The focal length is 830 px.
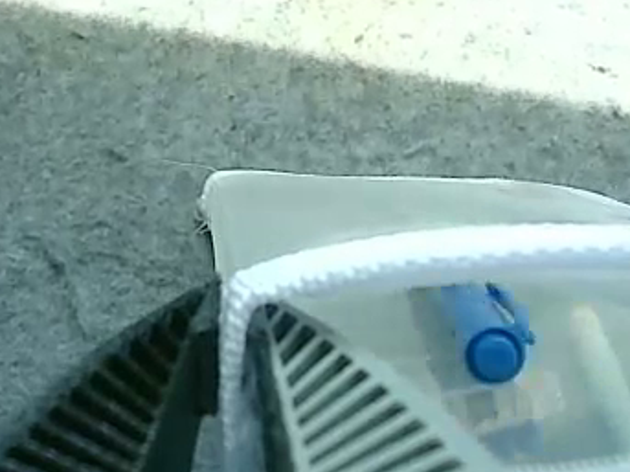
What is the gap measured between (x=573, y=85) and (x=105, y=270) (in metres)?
0.195

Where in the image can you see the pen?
(483, 331)

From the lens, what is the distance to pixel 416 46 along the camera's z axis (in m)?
0.332

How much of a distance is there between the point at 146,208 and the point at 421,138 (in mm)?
109

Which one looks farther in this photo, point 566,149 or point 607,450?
point 566,149

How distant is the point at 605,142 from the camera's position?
1.080ft

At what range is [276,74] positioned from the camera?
32.3 cm

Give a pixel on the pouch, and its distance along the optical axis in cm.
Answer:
(489, 256), 14.0 cm

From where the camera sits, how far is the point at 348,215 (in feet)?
1.018

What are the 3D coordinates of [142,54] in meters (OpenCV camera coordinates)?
(-0.068, -0.071, 0.319)

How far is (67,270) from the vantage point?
0.296 metres

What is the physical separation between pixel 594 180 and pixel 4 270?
222 mm

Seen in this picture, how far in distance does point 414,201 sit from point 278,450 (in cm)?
21.6

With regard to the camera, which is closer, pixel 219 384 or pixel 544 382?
pixel 219 384

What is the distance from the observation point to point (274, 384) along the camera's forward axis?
115 mm

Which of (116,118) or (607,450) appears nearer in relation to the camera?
(607,450)

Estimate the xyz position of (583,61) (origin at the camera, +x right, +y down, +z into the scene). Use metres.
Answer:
(0.106, -0.070, 0.337)

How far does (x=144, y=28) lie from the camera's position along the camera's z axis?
32.2 centimetres

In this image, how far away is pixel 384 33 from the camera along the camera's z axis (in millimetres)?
332
